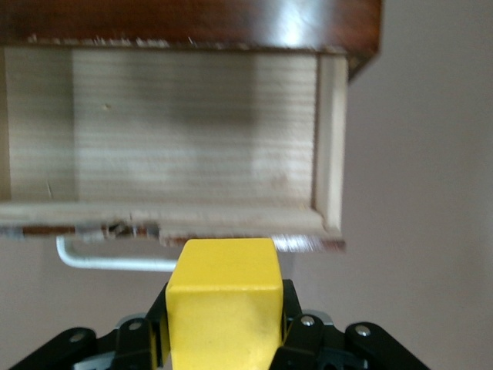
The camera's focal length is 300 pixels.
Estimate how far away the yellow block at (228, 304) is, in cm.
12.7
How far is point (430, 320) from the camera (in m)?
0.403
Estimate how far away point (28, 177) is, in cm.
28.4
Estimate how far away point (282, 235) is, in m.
0.224
